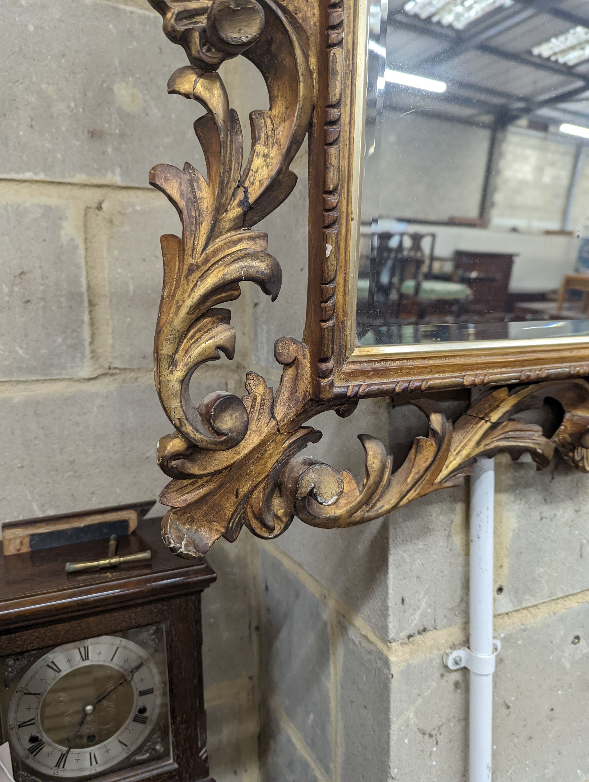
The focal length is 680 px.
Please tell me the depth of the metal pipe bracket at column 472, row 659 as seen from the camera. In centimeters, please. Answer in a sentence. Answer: From the viewpoint of this photo, the metal pipe bracket at column 472, row 659 is 69.1 cm away.
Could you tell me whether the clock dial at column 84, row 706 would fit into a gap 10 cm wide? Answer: No
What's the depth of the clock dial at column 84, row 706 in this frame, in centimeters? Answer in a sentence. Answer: The clock dial at column 84, row 706 sits 71.2 cm from the camera.
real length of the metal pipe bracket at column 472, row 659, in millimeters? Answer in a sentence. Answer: Along its longest axis, the metal pipe bracket at column 472, row 659 measures 52 mm.
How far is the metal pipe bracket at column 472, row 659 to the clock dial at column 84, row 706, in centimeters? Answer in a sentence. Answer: The distance from the metal pipe bracket at column 472, row 659 to the clock dial at column 84, row 706 is 40.6 cm.
